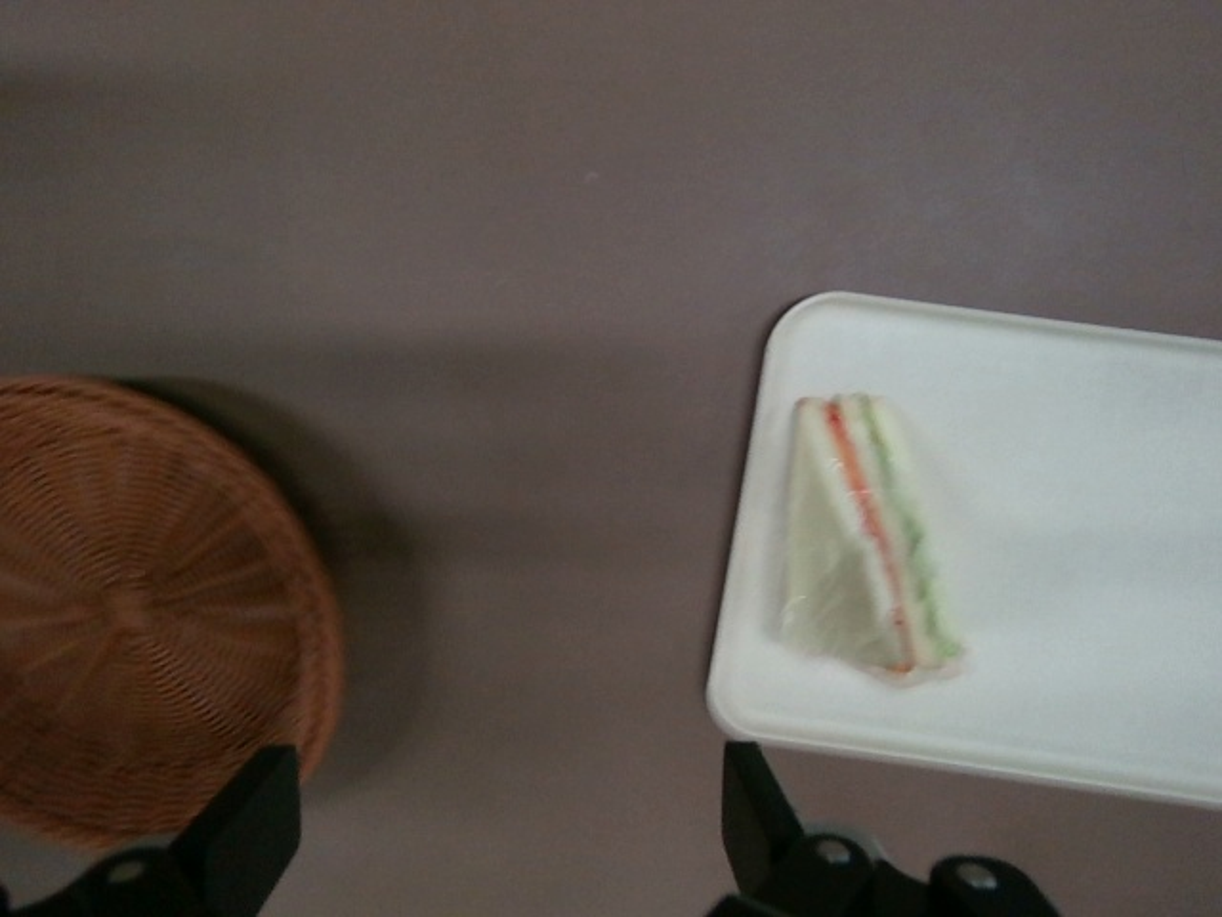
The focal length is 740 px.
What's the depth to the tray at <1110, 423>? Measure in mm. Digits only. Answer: 396
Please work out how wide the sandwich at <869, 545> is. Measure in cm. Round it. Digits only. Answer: 8
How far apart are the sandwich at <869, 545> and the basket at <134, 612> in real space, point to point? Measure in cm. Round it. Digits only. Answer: 44
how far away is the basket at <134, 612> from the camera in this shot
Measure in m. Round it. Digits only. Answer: 0.45
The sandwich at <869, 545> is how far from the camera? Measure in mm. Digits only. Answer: 405
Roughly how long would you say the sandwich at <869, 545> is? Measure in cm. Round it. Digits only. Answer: 16
